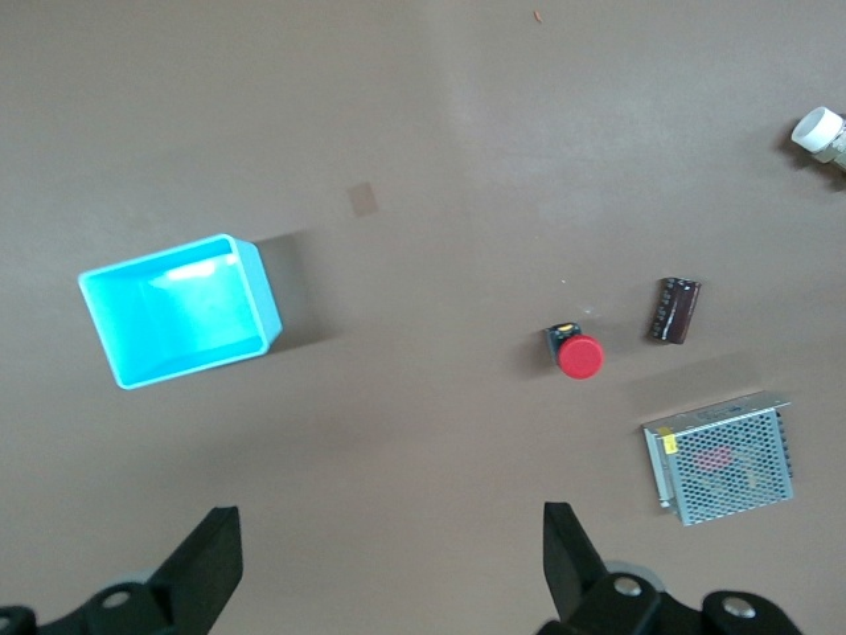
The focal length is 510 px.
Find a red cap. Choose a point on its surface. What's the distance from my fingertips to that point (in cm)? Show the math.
Where the fingertips would meet: at (394, 517), depth ≈ 16.4 cm
Red cap: at (579, 353), depth ≈ 44.3 cm
Forward = object depth − fingertip depth = 44.3 − 16.4 = 27.9 cm
Right of the fingertips ≈ 14.2 cm
Down from the fingertips ≈ -3.6 cm
Total distance = √(forward² + right² + down²) = √(27.9² + 14.2² + (-3.6)²) = 31.5 cm
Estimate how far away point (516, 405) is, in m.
0.53
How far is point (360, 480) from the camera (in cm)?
54.6
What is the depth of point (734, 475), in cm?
49.7
